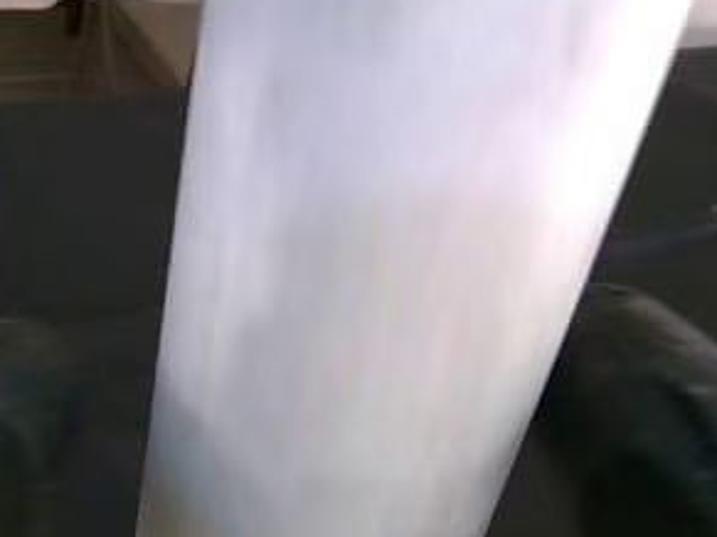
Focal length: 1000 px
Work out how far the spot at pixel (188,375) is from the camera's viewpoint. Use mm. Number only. 84
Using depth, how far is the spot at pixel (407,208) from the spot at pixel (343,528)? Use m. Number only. 0.030
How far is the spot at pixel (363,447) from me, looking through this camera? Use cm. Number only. 7.9
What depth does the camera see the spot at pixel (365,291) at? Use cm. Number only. 7.2
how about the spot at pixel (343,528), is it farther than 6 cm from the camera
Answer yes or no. Yes
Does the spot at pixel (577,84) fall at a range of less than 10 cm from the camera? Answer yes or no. Yes
